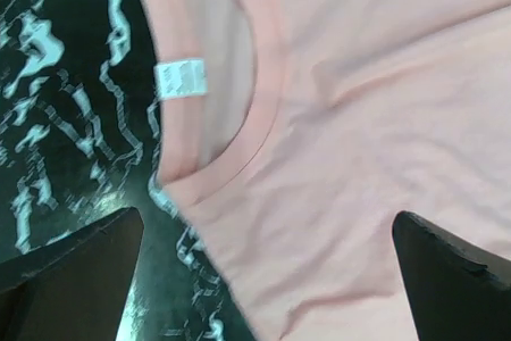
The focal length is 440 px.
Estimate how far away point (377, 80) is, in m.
0.34
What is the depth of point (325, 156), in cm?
33.3
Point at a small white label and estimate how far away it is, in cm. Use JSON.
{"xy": [178, 78], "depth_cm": 31.6}
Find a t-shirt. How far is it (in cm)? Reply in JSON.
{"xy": [376, 55], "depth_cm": 34.0}
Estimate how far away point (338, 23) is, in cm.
33.6
